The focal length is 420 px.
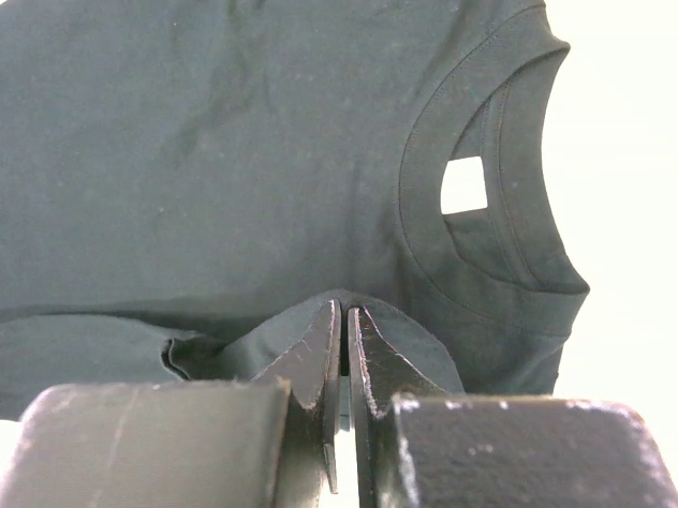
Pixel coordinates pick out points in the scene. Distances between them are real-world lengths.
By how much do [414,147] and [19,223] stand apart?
0.37m

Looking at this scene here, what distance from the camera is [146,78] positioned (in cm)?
32.0

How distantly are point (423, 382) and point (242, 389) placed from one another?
54 millimetres

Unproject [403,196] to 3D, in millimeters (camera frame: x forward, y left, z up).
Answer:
(266, -41, 36)

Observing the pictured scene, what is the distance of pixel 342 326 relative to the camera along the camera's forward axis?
0.465ft

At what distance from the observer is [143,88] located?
1.058ft

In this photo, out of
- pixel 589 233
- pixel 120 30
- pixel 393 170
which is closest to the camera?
pixel 589 233

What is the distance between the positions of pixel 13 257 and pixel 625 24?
51.5 cm

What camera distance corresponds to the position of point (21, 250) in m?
0.40

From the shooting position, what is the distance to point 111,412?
3.3 cm

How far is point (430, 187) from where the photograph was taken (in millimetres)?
259

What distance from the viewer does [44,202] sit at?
38.1 cm

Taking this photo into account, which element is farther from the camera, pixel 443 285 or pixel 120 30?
pixel 120 30

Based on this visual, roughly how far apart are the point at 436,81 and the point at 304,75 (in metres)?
0.09

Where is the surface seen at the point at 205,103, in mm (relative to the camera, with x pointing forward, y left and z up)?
(305, 96, 108)

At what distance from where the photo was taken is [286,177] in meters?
0.29

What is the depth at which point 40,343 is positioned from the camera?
1.343 ft

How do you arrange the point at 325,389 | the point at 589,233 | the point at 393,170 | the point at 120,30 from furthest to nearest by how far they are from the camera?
the point at 120,30
the point at 393,170
the point at 589,233
the point at 325,389

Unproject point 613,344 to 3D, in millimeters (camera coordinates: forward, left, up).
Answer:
(236, -158, -52)

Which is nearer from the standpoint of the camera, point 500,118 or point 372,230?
point 500,118

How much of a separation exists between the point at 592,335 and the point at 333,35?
0.24 meters

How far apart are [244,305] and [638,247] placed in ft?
0.85
